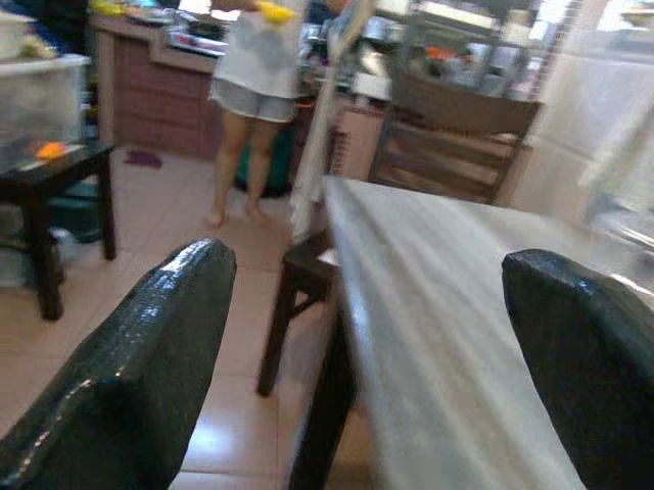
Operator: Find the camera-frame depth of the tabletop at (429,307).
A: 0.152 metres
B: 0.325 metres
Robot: B
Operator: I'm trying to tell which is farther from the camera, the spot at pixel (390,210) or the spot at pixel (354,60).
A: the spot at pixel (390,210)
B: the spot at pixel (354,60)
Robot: B
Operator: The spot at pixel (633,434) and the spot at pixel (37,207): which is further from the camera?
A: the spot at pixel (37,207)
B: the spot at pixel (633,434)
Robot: A
